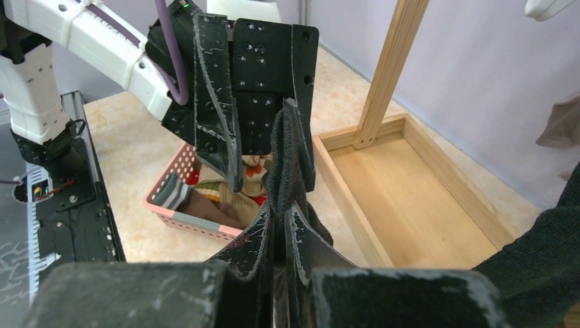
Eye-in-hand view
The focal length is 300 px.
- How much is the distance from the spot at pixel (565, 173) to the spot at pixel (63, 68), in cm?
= 113.2
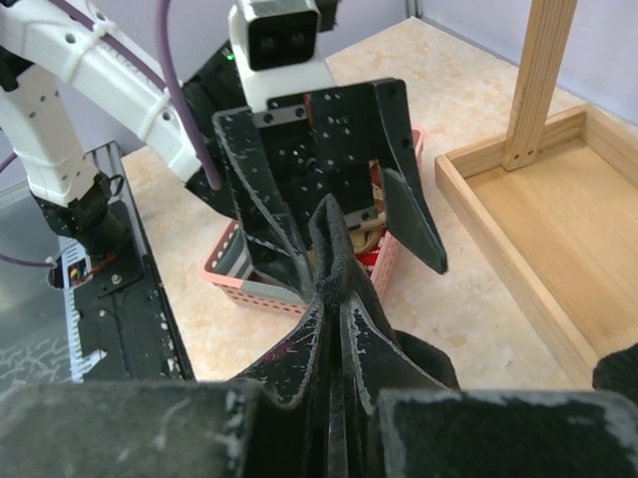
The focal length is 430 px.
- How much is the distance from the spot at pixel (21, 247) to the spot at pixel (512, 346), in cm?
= 77.7
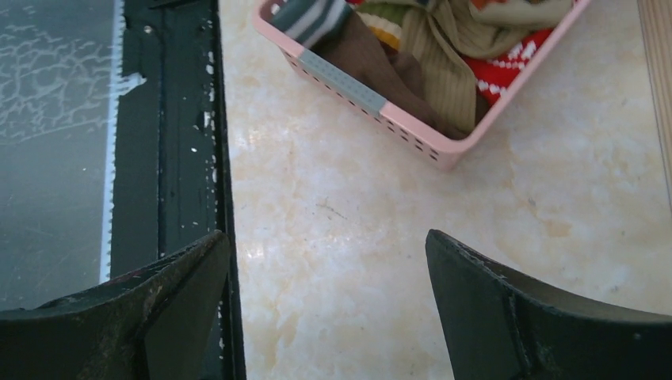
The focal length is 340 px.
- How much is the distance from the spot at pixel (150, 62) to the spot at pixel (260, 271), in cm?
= 27.5
